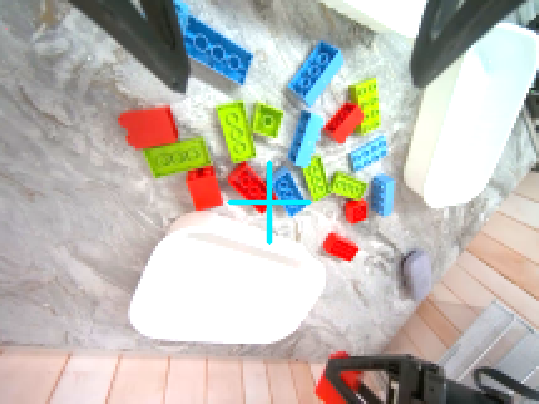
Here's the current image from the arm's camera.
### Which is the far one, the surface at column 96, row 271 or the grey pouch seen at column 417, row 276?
grey pouch seen at column 417, row 276

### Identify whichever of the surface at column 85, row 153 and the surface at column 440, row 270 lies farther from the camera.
surface at column 440, row 270

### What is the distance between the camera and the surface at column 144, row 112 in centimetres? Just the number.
24

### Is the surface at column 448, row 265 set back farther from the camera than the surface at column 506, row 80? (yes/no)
Yes

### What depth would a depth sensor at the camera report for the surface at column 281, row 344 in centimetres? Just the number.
50

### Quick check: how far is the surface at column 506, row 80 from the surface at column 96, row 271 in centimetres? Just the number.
66

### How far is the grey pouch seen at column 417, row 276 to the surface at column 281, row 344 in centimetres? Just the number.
34

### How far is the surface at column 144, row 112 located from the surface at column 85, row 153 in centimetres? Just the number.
9

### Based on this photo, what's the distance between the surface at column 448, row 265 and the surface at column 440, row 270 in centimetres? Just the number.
3

